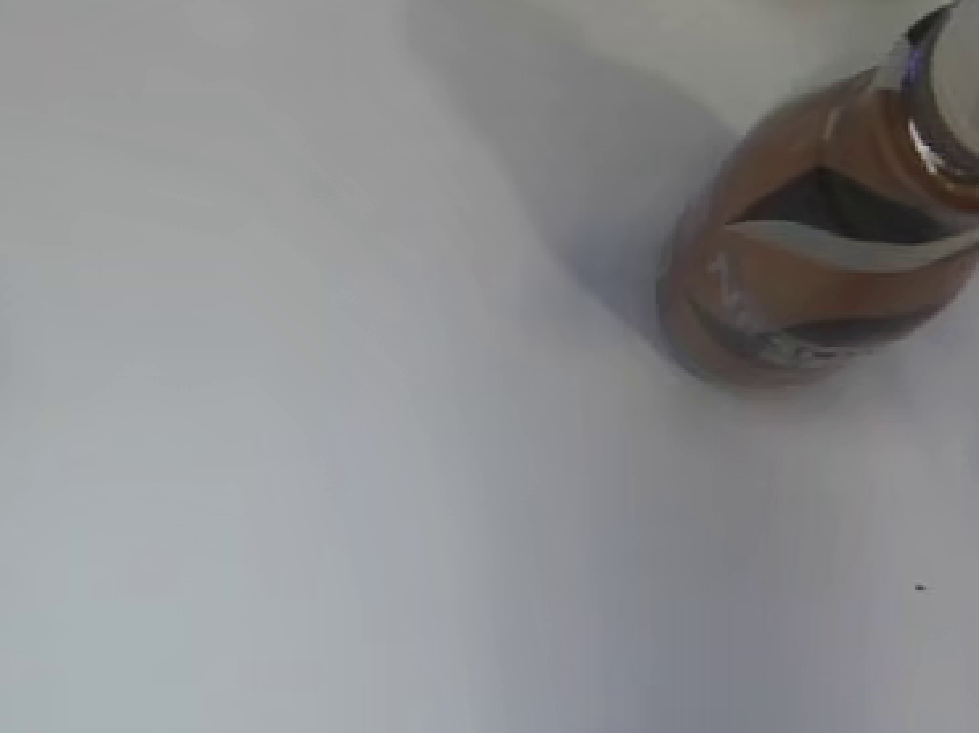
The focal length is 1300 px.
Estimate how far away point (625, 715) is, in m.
0.354
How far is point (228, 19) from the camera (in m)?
0.363
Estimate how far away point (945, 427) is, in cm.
36.3
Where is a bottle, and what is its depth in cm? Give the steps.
Pixel: (850, 215)
Edges: (856, 77), (977, 260)
Apparent size = sqrt((977 - 856)**2 + (260 - 77)**2) = 219 px
Physical size ~ 4.5 cm
Distance from the camera = focal length * physical size / apparent size = 1300 * 4.5 / 219 = 26.7 cm
